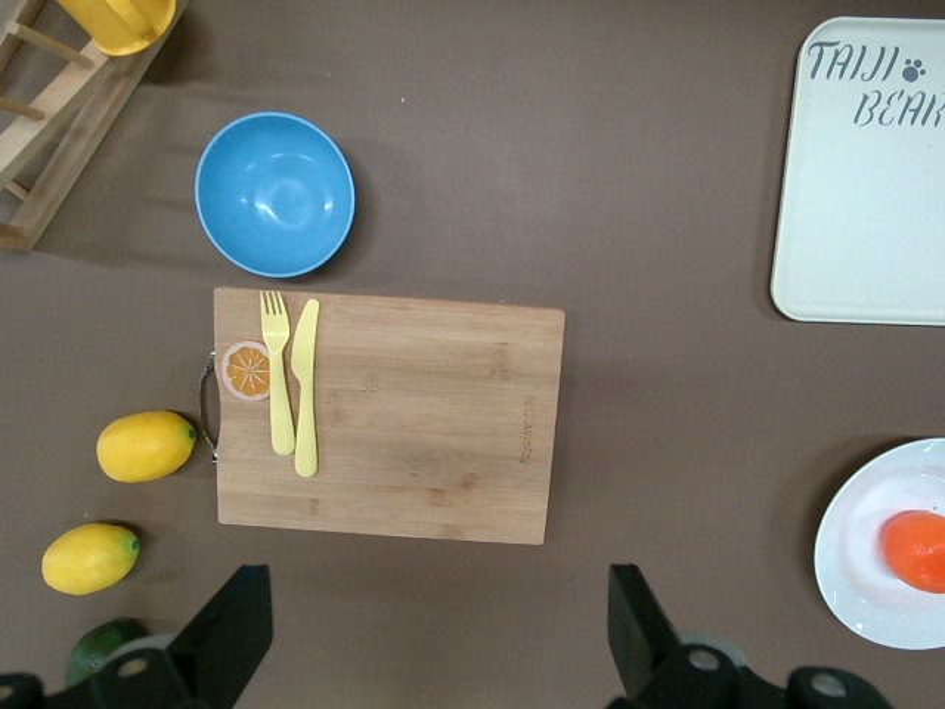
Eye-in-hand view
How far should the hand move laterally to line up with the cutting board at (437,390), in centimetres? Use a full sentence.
Centering the tool tip on the cutting board at (437,390) calls for a sideways translation of 2.8 cm left.
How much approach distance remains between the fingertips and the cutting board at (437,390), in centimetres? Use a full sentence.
To be level with the cutting board at (437,390), the gripper must still advance 38.5 cm.
